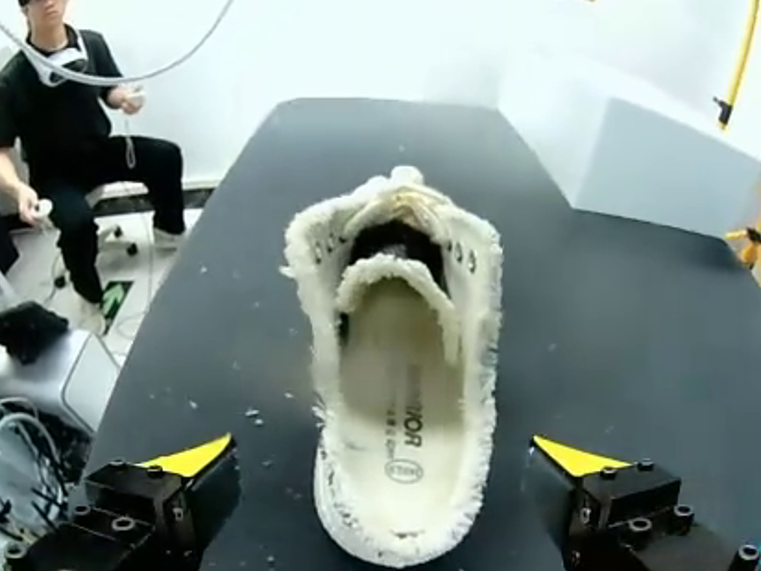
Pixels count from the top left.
the shoe near (394, 316)_width: 7.7 cm
dist the shoe near (394, 316) to the insole near (394, 414): 5.8 cm
